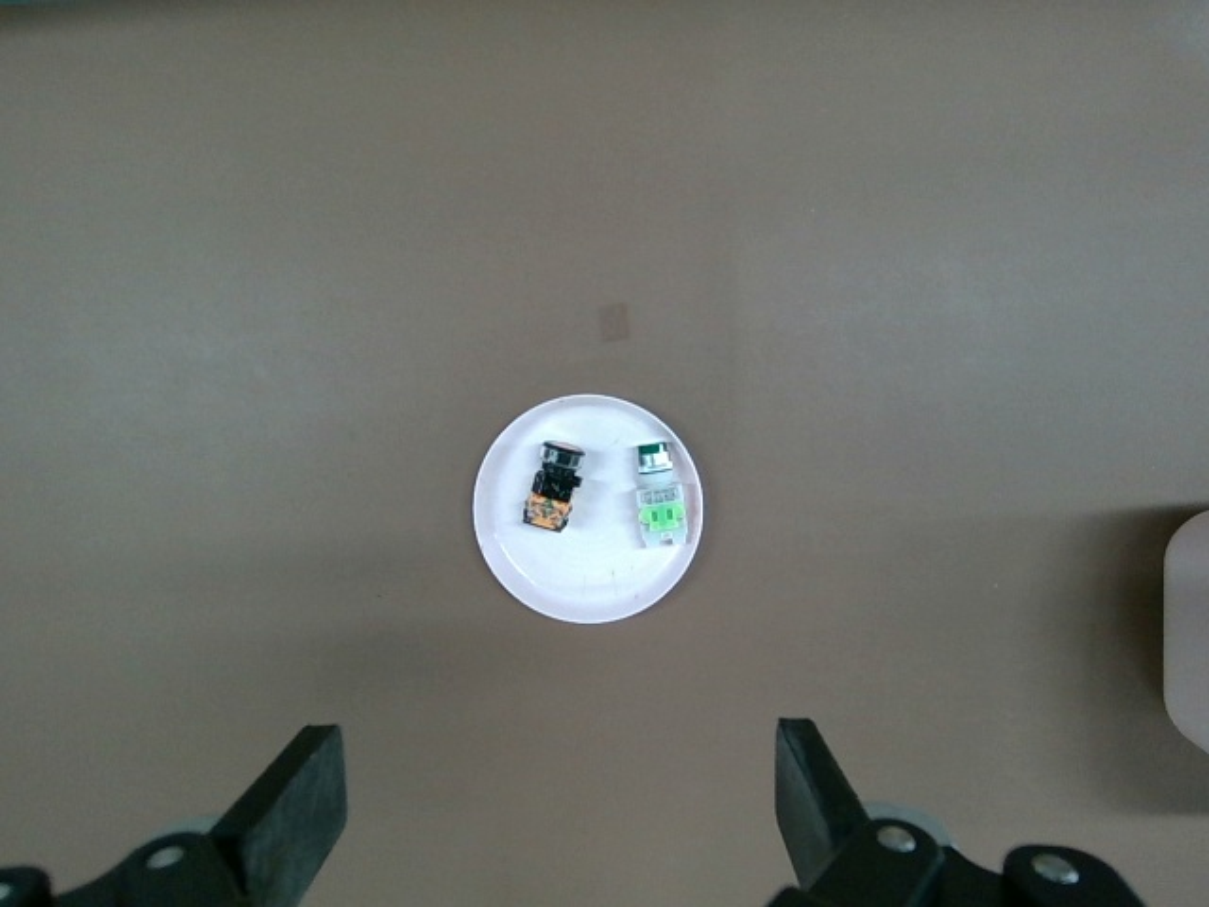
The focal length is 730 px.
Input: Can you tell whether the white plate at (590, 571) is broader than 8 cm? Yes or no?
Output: yes
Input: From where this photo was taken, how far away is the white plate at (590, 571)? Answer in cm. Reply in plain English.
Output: It's about 60.6 cm away.
